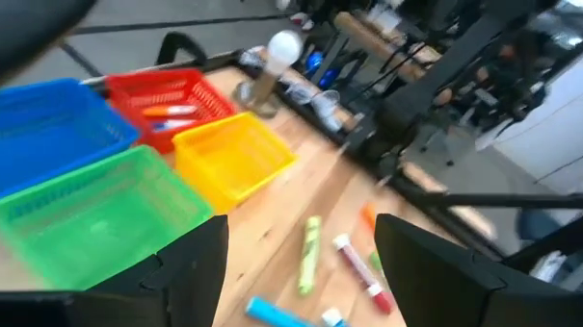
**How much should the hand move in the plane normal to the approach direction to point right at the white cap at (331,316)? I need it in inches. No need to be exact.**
To center the white cap at (331,316) on the tool axis, the gripper moves 2 inches right and 9 inches down.

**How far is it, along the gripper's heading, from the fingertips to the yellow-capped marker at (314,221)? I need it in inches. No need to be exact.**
About 12 inches, forward only.

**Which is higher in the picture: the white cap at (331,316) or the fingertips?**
The fingertips are higher in the picture.

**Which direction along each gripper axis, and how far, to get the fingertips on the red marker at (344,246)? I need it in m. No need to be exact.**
The gripper should go 0.09 meters right, 0.19 meters down and 0.29 meters forward.

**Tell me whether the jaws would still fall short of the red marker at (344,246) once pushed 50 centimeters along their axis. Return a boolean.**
False

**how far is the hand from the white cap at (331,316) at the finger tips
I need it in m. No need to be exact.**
My estimate: 0.29 meters.

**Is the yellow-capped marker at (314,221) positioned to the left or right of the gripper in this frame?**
Easy: right.

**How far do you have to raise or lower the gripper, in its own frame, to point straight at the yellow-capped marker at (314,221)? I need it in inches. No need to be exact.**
You'd move 6 inches down.

